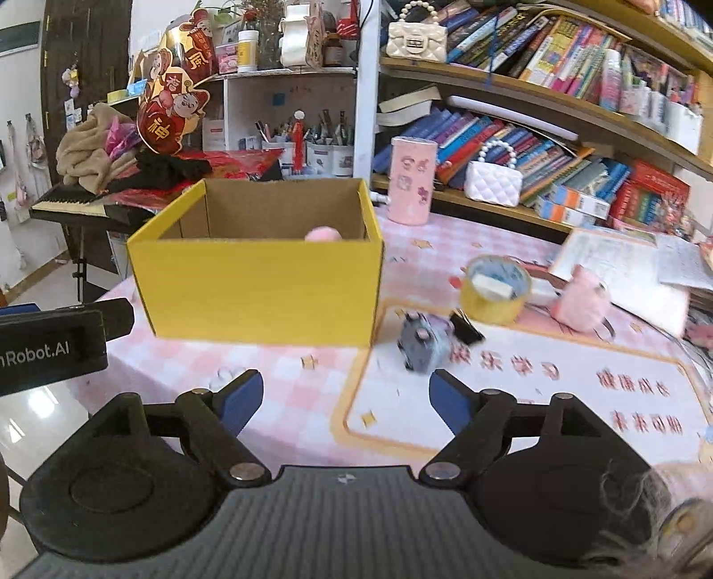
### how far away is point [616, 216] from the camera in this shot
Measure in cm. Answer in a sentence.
Seen from the camera, point [616, 216] lies at a depth of 59.7 centimetres.

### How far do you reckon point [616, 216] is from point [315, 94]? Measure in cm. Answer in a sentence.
Measured point to point, point [616, 216] and point [315, 94] are 93.3 centimetres apart.

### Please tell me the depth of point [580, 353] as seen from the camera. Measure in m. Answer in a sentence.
Seen from the camera, point [580, 353] lies at a depth of 0.335 metres.

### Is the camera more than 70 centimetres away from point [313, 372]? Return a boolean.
false

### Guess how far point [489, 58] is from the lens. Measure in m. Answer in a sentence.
The estimated depth of point [489, 58] from the camera is 0.535 metres.

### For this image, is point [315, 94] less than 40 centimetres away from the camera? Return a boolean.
false

